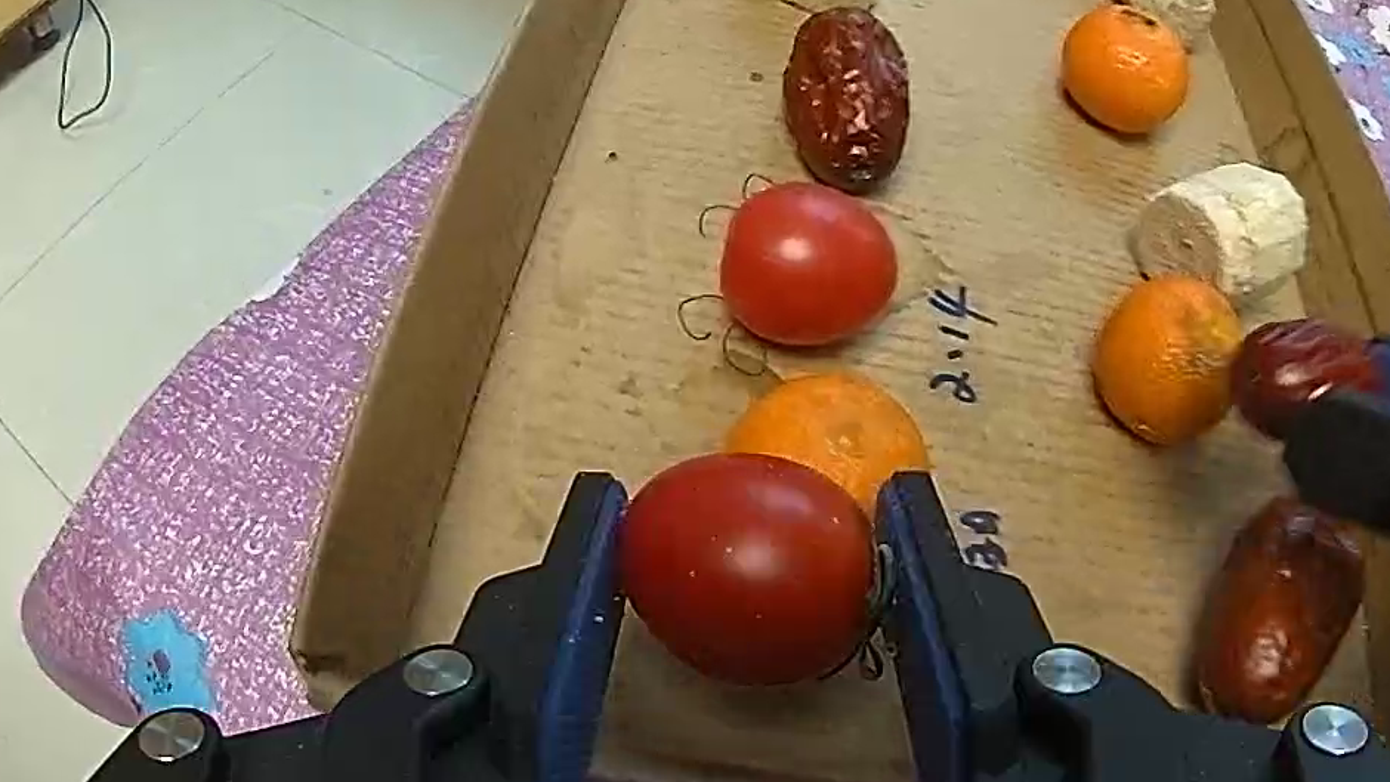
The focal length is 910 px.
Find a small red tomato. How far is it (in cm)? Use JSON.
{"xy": [806, 257], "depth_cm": 15.6}
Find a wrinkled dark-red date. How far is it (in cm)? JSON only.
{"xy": [848, 70], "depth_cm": 19.0}
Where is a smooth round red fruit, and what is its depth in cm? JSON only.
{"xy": [748, 563], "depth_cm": 9.9}
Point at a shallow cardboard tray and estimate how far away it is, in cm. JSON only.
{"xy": [536, 357], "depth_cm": 16.5}
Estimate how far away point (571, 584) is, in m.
0.093
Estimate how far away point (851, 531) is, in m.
0.106
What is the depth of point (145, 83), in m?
1.201
